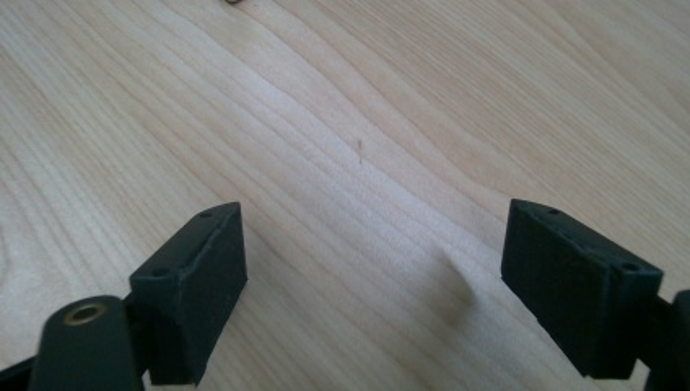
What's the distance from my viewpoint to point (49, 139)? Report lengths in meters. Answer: Approximately 0.111 m.
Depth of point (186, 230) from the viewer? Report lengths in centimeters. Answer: Approximately 7.4 cm.
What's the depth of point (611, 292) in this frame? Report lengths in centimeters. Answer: Approximately 6.1 cm.
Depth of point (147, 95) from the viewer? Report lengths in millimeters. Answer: Approximately 123 mm.
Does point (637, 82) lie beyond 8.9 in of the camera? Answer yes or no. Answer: No.
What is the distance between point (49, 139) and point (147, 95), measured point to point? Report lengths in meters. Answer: Approximately 0.032 m.
